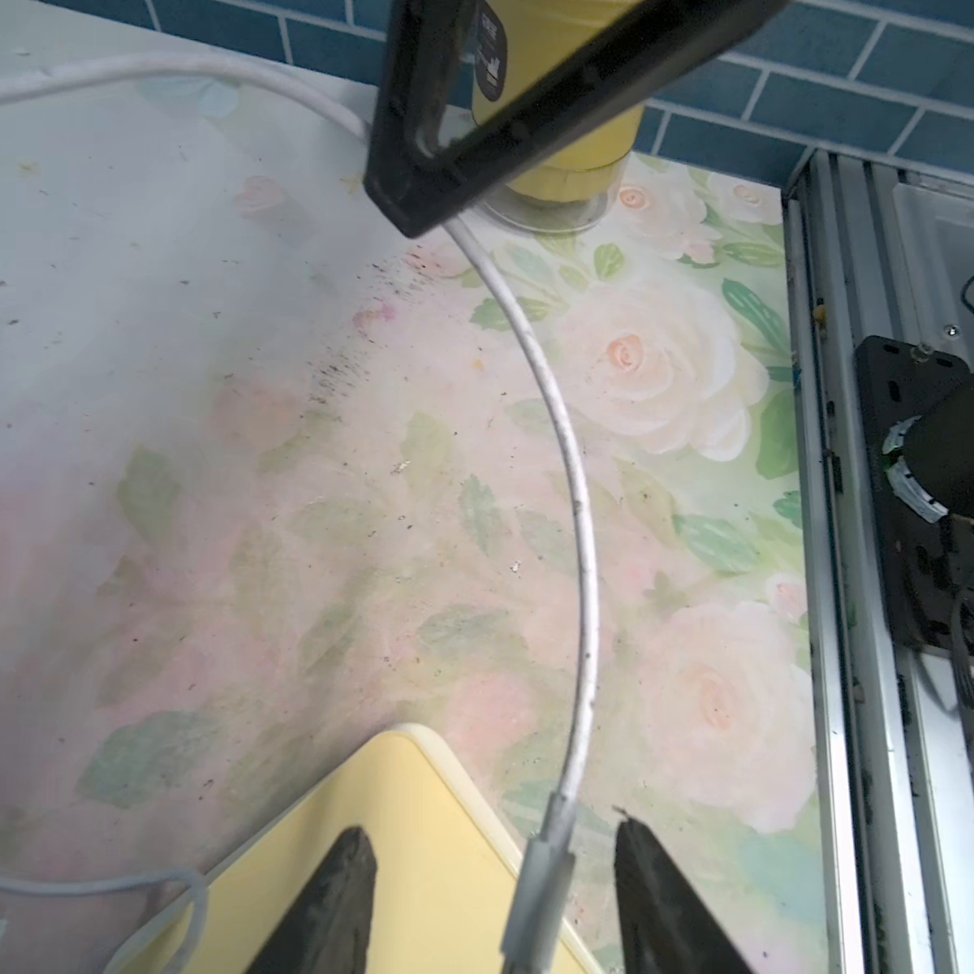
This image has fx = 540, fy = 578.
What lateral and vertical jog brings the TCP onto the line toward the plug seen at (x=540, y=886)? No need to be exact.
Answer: Right by 8 mm / down by 4 mm
